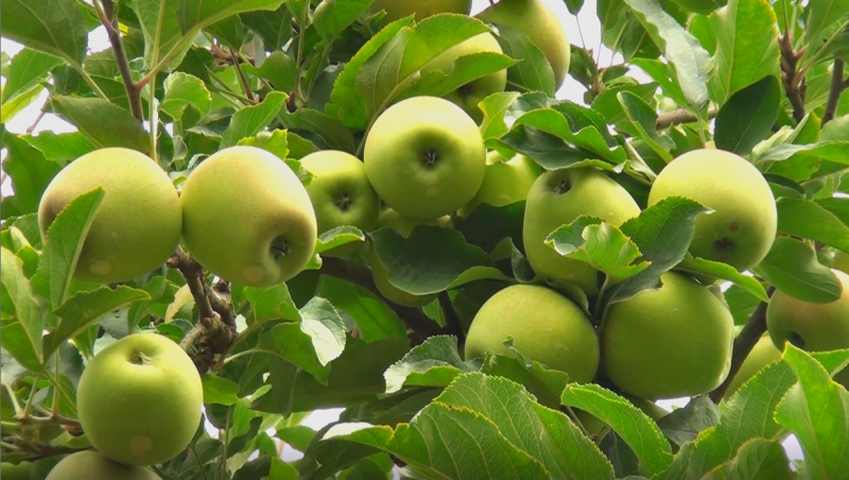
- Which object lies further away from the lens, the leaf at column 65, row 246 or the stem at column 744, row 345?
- The stem is further.
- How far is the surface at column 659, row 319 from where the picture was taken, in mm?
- That's 849 mm.
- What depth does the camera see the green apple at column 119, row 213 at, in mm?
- 746 mm from the camera.
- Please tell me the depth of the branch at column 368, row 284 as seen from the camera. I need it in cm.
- The camera is 96.9 cm from the branch at column 368, row 284.
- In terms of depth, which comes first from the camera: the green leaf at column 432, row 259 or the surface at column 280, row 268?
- The surface at column 280, row 268.
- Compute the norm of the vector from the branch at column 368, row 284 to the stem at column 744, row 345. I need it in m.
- Estimated: 0.241 m.
